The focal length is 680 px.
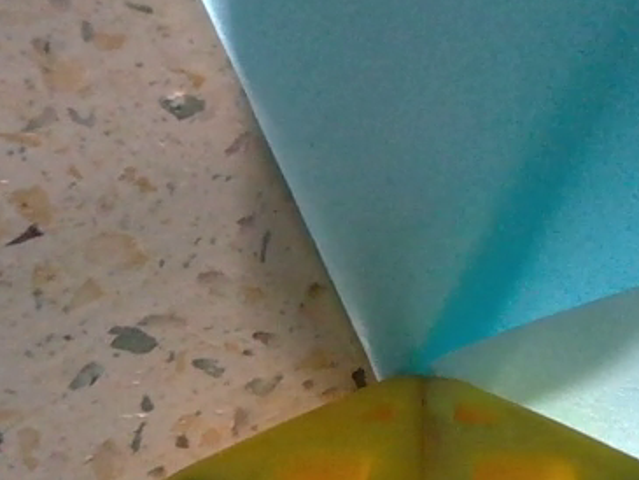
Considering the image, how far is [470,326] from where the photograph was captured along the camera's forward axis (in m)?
0.094

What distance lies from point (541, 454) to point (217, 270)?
41mm

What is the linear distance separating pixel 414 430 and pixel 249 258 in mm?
27

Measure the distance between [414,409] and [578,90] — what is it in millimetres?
47

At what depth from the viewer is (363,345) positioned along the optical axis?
9.1cm

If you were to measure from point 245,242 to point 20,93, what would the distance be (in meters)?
0.028

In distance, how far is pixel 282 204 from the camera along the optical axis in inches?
3.17

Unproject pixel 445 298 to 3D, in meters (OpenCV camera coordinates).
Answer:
(0.017, 0.008, 0.091)

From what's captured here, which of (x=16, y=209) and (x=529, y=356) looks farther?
(x=529, y=356)

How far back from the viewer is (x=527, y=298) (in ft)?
0.314

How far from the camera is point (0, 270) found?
2.88 inches

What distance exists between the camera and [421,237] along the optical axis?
88mm

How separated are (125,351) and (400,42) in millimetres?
47

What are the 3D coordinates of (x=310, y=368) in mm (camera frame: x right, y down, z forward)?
(-1, 16, 89)

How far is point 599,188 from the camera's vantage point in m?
0.095

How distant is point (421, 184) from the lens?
85 mm

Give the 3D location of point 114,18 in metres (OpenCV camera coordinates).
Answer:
(-0.020, -0.022, 0.068)

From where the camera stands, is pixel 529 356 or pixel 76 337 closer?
pixel 76 337

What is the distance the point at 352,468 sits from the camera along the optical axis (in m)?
0.074

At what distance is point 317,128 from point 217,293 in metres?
0.022
